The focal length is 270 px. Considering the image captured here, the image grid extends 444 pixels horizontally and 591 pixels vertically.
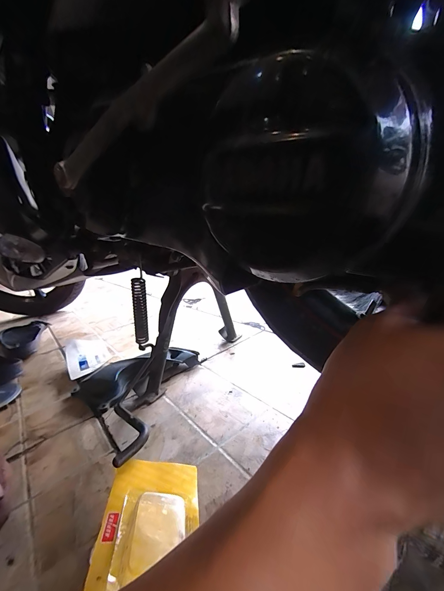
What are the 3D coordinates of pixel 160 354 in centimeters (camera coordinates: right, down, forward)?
(-10.5, 10.2, 46.1)

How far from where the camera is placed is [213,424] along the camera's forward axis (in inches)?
15.50

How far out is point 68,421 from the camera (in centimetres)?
43.9

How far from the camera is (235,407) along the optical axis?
42.1cm

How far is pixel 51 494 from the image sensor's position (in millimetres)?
311

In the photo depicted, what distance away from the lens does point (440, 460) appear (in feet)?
0.305

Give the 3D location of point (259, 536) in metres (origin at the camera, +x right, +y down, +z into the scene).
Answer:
(0.012, 0.079, 0.087)

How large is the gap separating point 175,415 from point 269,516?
35.8cm

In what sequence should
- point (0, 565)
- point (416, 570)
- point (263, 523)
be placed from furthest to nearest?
1. point (0, 565)
2. point (416, 570)
3. point (263, 523)

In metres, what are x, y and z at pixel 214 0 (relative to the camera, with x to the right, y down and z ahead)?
(-0.003, -0.104, 0.094)

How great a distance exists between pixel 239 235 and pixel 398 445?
0.128 metres

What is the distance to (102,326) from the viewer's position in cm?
88.6

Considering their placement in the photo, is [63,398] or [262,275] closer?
[262,275]

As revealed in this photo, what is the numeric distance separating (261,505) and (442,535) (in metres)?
0.254

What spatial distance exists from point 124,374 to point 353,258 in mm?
484

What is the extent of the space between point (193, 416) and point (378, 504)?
35.2 cm

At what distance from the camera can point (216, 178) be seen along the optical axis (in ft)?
0.506

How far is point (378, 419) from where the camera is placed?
0.328 feet

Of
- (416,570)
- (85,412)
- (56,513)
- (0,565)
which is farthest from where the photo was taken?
(85,412)

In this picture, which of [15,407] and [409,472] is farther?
[15,407]

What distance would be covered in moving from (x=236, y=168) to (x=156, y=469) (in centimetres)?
32.0

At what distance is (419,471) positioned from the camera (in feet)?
0.309

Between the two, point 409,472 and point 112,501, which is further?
point 112,501
